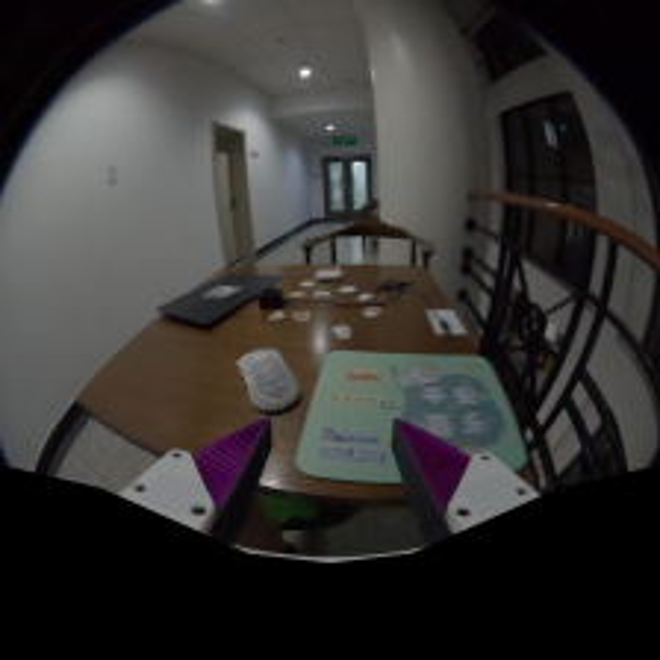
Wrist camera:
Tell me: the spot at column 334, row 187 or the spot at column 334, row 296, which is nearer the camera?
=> the spot at column 334, row 296
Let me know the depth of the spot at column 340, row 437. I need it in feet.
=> 0.8 ft
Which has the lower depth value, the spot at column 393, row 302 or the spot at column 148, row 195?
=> the spot at column 393, row 302
